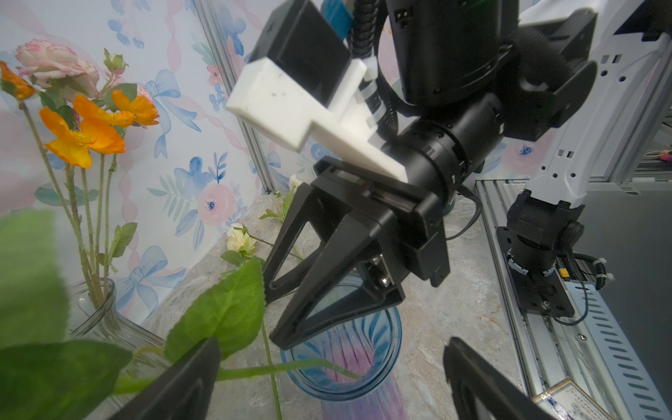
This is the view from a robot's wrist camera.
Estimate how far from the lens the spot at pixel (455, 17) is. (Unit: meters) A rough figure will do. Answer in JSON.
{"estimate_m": 0.11}
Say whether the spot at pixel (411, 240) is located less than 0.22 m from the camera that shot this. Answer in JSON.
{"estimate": true}
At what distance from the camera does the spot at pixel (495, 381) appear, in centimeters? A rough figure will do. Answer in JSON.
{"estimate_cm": 7}
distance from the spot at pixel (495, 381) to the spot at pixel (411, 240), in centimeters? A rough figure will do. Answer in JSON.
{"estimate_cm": 6}
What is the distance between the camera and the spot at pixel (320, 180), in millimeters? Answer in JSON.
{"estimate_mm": 157}
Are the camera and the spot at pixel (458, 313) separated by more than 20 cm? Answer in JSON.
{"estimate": true}
